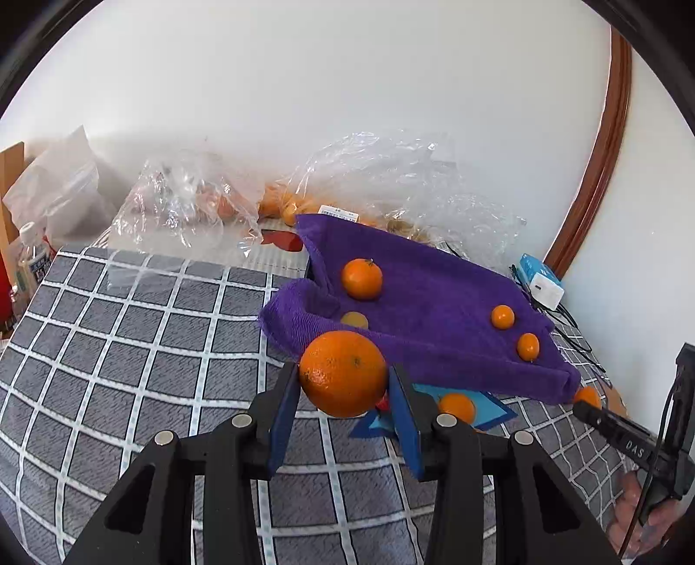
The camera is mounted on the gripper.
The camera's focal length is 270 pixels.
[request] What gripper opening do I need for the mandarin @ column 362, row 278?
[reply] roughly 0.041 m
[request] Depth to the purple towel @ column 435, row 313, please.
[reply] roughly 0.289 m
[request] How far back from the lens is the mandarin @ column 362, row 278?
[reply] roughly 0.254 m
